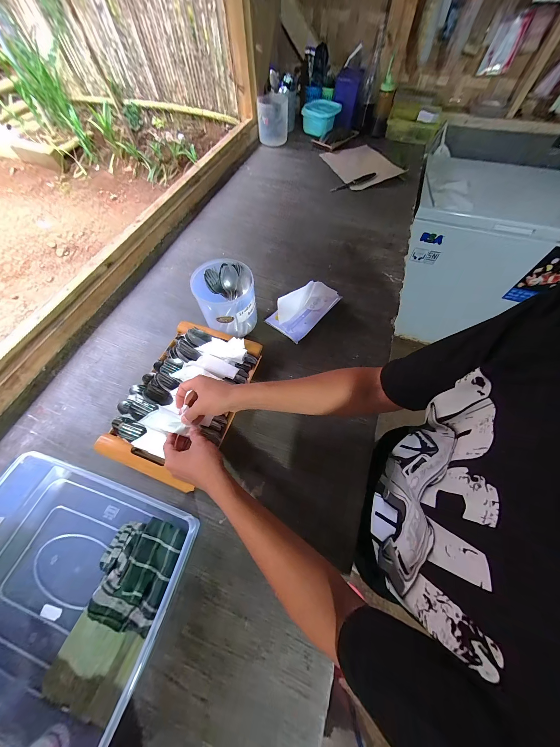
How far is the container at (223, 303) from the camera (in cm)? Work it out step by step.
Endpoints: (229, 258), (229, 335)
True size ≈ 19.1 cm
Apparent size = 335 − 258 = 77 px
Focal length ≈ 240 px
Depth = focal length × true size / apparent size = 240 × 19.1 / 77 = 59.5 cm
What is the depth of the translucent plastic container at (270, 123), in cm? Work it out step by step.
Endpoints: (272, 92), (272, 147)
True size ≈ 26.1 cm
Apparent size = 147 − 92 = 55 px
Depth = focal length × true size / apparent size = 240 × 26.1 / 55 = 113.9 cm
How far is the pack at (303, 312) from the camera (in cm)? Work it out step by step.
Endpoints: (324, 284), (279, 331)
True size ≈ 17.4 cm
Apparent size = √((324 − 279)² + (331 − 284)²) = 65 px
Depth = focal length × true size / apparent size = 240 × 17.4 / 65 = 64.2 cm
